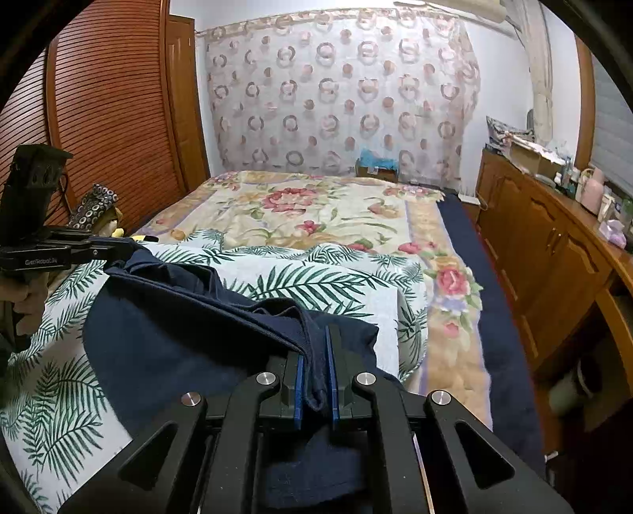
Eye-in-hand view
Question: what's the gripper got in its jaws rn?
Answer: dark navy fabric

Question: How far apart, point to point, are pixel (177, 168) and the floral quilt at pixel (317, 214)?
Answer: 874 millimeters.

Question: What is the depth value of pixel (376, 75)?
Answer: 1340 millimeters.

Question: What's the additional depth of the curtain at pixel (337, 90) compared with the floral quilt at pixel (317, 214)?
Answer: 510 millimeters.

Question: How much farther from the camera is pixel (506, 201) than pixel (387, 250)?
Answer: 407 millimeters.

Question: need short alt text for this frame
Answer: Gripper holding dark cloth over a bed in a bedroom

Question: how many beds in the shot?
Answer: one

